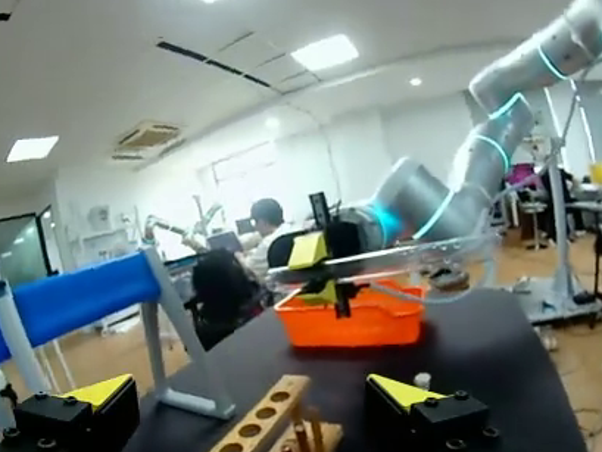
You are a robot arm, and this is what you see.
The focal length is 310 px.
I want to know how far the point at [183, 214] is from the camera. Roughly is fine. roughly 5.88m
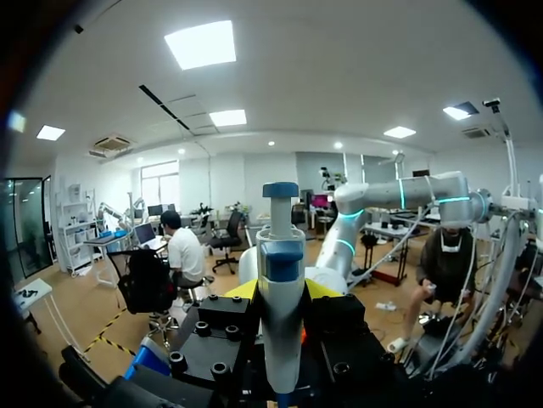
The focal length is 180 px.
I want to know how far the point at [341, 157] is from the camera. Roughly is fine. roughly 5.63m
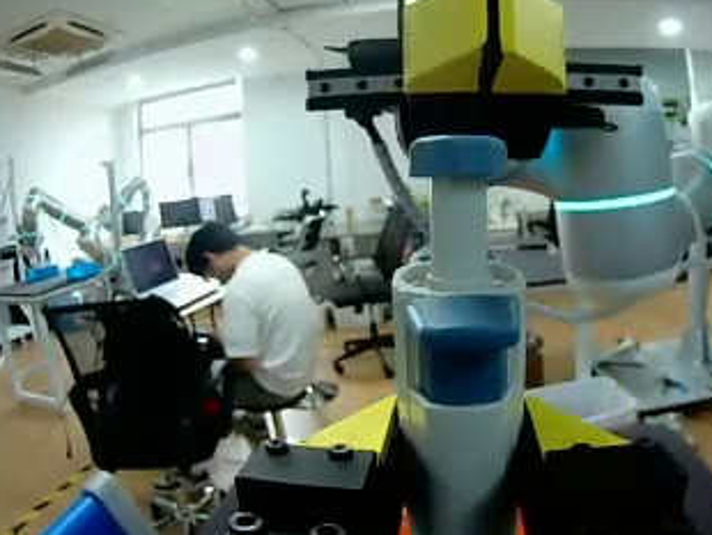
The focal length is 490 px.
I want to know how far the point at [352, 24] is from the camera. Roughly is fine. roughly 3.86m
